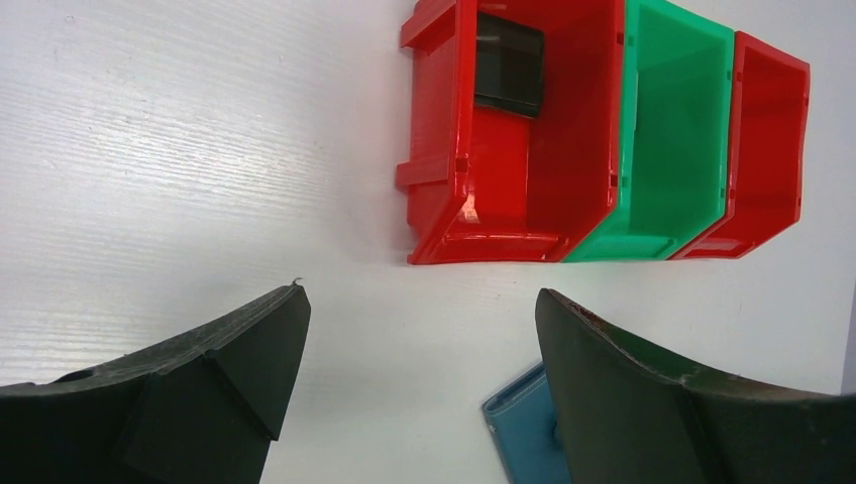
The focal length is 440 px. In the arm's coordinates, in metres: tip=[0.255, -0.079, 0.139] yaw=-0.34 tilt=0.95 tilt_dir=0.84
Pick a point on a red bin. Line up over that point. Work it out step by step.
Red bin: pixel (507, 176)
Spot straight below the gripper: (326, 266)
Offset right in the image ~ 0.135 m
Offset up in the image ~ 0.062 m
Image right, in the arm's axes = (cos(yaw), sin(yaw)) = (cos(-0.34), sin(-0.34)) = (0.943, -0.333)
Image up, in the arm's axes = (-sin(yaw), cos(yaw)) = (0.333, 0.943)
Move = offset right * image right + offset up * image up = 0.135 * (0.943, -0.333) + 0.062 * (0.333, 0.943) = (0.148, 0.014) m
New position = tip + move = (0.255, -0.079) + (0.148, 0.014) = (0.403, -0.065) m
Length of the move = sqrt(0.148**2 + 0.014**2) = 0.149 m
Lined up to begin with (within 0.02 m)? 0.149 >= 0.02, so no
